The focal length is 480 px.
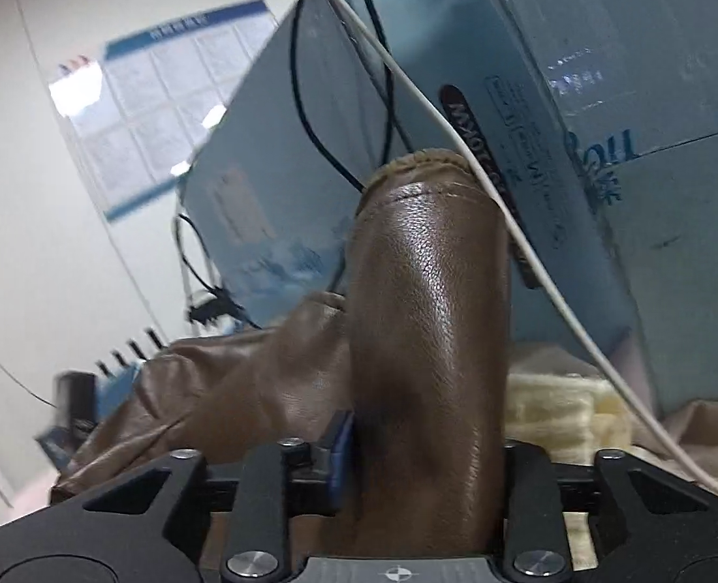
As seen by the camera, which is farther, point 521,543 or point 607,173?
point 607,173

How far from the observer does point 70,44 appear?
166.2 cm

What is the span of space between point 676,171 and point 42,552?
195 millimetres

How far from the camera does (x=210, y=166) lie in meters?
0.466

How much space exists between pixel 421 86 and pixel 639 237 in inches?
5.47

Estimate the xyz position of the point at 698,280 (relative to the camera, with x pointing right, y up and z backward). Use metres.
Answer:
(0.127, 0.005, -0.151)

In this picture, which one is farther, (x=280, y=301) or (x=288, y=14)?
(x=280, y=301)

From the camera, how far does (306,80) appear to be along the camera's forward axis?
0.824 ft

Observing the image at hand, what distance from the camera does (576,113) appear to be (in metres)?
0.155

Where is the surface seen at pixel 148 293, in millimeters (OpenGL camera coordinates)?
(-842, -2, -1824)

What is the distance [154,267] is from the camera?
72.63 inches

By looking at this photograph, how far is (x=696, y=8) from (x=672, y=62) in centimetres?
2.2

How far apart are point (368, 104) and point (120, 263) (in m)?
1.811

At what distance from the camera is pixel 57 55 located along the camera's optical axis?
163.2 cm

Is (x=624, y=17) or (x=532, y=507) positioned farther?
(x=624, y=17)

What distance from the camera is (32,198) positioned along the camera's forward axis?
158.5 cm

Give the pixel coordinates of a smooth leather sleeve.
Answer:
(431,296)

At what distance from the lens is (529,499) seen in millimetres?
71
